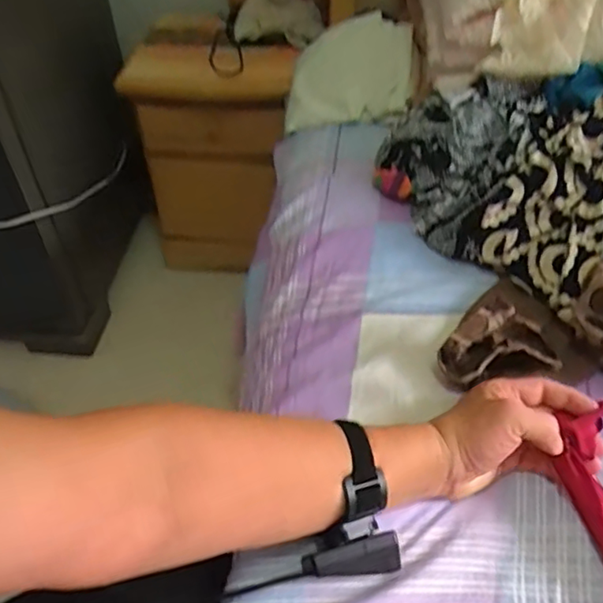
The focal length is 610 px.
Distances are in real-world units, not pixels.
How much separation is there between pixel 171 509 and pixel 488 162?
0.528 m

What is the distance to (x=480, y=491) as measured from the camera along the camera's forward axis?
0.519 m

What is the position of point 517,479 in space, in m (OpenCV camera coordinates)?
(0.186, 0.154, 0.523)

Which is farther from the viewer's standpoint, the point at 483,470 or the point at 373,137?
the point at 373,137

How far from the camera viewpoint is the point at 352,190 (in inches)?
30.93

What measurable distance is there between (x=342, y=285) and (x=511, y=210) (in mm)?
197

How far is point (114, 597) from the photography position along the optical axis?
442 millimetres

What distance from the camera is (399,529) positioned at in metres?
0.486

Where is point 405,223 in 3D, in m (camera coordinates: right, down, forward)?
(0.125, -0.094, 0.728)

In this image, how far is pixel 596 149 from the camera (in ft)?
2.037

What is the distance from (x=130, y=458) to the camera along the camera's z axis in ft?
1.072

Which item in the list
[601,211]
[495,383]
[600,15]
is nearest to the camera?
[495,383]

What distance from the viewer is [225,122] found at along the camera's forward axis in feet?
3.772

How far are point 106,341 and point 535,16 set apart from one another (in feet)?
3.762

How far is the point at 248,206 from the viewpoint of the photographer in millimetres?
1301

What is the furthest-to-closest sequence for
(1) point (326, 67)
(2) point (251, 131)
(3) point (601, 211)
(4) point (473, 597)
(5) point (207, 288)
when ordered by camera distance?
(5) point (207, 288) > (2) point (251, 131) > (1) point (326, 67) > (3) point (601, 211) > (4) point (473, 597)

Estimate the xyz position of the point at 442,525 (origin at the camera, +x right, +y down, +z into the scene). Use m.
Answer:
(0.115, 0.182, 0.494)

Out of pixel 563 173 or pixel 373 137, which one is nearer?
pixel 563 173

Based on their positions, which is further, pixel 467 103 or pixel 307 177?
pixel 307 177

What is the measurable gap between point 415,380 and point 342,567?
19.1cm

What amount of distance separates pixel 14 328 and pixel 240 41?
2.323 ft

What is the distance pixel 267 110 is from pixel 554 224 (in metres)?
0.654

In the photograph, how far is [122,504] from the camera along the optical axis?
0.316 metres
